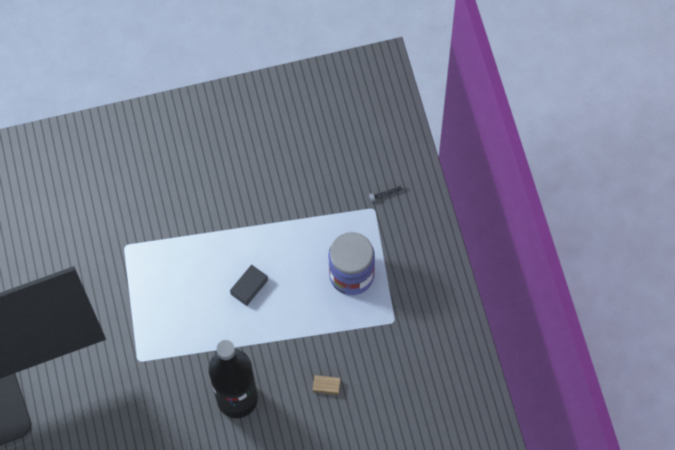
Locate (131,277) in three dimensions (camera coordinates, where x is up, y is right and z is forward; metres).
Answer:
(-0.099, -0.390, 3.226)

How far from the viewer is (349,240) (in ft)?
10.22

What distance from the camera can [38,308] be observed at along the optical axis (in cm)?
281.1

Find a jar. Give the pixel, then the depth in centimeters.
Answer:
[351, 264], 310.0 centimeters

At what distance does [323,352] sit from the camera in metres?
3.17

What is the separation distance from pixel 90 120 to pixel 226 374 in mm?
696

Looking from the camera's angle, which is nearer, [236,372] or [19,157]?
[236,372]

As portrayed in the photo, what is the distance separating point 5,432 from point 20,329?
324 mm

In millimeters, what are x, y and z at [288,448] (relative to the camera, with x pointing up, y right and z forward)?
(-406, -89, 3100)

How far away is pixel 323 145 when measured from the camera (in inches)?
130.87

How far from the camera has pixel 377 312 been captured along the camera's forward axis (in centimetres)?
319.5

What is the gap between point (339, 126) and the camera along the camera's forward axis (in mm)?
3339

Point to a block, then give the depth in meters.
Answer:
[326,384], 3.128 meters

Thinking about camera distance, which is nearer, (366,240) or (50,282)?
(50,282)

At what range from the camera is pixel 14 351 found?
2.94 metres

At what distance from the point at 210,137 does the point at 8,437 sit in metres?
0.70

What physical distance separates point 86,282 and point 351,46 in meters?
1.43

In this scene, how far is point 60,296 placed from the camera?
2801 millimetres
